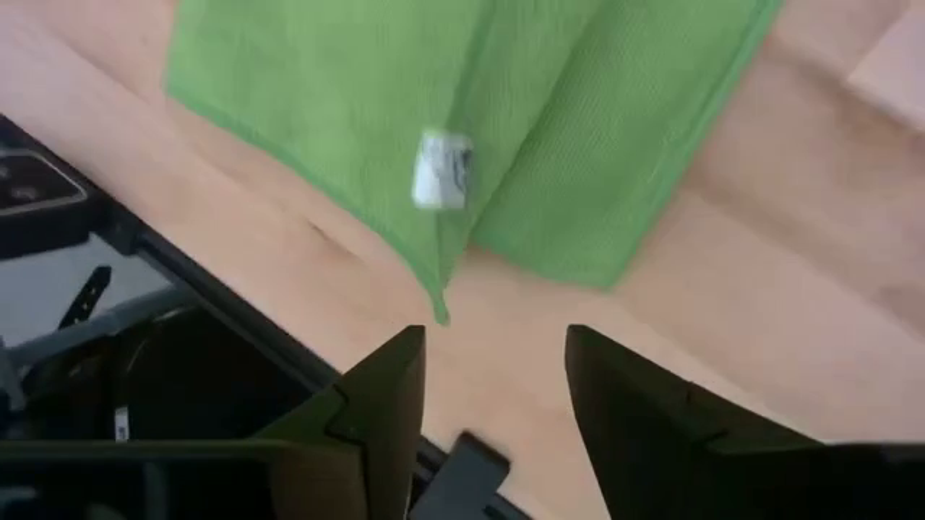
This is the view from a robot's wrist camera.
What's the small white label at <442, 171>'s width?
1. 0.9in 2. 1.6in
1
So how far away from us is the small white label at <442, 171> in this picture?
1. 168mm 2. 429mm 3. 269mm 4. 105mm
1
